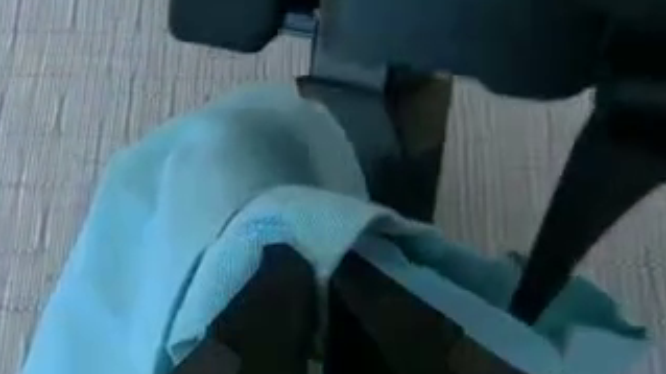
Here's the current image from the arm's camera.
between the spot at [600, 26] and the spot at [224, 78] which is further from camera
Answer in a sentence. Answer: It's the spot at [224, 78].
The spot at [401, 34] and the spot at [347, 72]: which is further from the camera? Answer in a sentence. Answer: The spot at [347, 72] is more distant.
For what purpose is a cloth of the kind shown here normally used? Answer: Wiping or drying surfaces.
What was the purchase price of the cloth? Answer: The price of the cloth cannot be determined from the photo.
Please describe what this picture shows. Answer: The picture shows a close view of dark gripper parts over a crumpled light blue cloth, which lies on a pale, textured surface with a woven or striped appearance.
Figure out whether the spot at [184, 61] or the napkin at [312, 239] is nearer the camera. Tell me briefly. Answer: The napkin at [312, 239], by the look of it.
